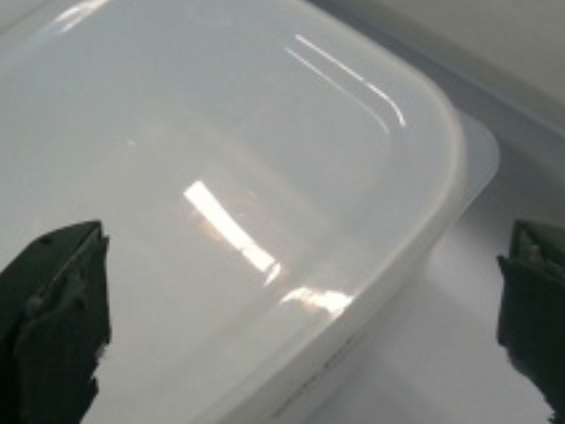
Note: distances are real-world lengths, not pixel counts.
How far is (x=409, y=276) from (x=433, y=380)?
0.031 meters

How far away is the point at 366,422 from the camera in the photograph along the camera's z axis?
15.6cm

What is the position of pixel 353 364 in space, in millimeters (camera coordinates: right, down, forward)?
(20, 43, 164)

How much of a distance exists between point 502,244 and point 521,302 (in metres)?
0.082

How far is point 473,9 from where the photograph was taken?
0.676 ft

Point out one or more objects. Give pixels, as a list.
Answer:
- box (201, 185)

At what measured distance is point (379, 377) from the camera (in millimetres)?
162

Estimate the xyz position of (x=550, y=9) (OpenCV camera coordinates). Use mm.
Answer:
(90, -69, 201)

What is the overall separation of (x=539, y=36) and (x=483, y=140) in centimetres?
3.9

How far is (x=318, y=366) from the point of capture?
0.539 ft

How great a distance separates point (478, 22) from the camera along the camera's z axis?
0.666 ft

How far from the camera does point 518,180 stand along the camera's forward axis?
187mm

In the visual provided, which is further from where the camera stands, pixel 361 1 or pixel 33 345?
pixel 361 1

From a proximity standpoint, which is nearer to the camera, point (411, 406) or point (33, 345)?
point (33, 345)

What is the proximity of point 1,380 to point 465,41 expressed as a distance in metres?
0.184

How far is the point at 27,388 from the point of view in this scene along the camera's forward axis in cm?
5.8

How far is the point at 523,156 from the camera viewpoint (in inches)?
7.52

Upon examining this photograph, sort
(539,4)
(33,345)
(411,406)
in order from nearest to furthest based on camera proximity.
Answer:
(33,345) < (411,406) < (539,4)
